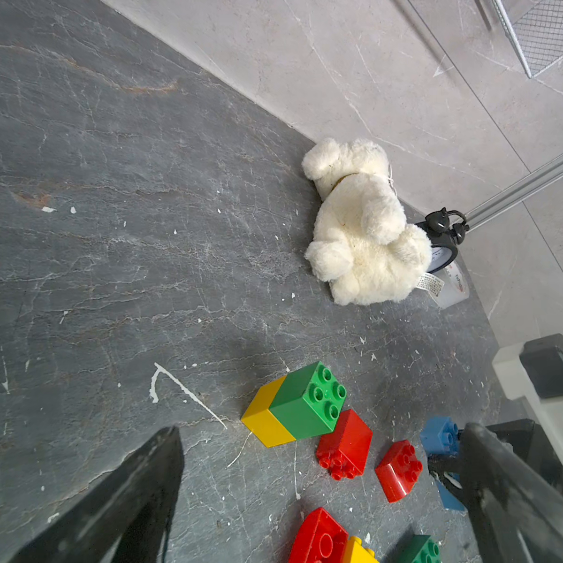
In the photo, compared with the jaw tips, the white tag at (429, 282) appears higher.
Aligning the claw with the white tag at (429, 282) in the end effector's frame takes 13.7cm to the right and 10.6cm down.
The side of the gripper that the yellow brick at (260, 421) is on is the left.
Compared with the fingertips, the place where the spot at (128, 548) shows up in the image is lower.
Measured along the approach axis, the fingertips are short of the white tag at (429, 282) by 28.5cm.
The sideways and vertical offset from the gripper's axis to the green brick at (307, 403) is 0.9cm to the left and 7.9cm down.
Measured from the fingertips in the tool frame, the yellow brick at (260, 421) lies 4.5cm to the left, 11.6cm down and 10.2cm forward.
